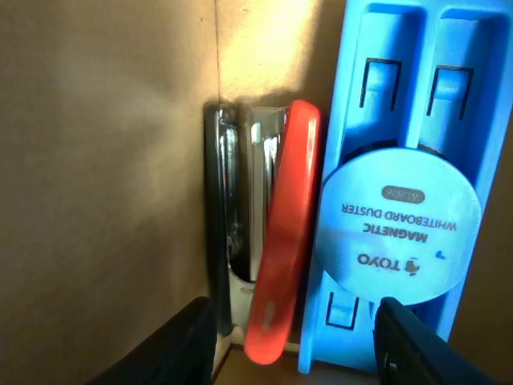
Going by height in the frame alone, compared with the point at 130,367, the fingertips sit higher.
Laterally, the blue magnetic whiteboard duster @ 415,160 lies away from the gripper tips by 0.037 m to the right.
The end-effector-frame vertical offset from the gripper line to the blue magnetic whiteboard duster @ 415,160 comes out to 0.036 m up.
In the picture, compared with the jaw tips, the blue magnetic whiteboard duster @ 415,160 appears higher.
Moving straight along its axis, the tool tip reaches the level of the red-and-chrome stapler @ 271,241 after 0.033 m.
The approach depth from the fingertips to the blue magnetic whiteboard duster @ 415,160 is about 0.025 m.
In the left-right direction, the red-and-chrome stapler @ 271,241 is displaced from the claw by 0.006 m to the left.
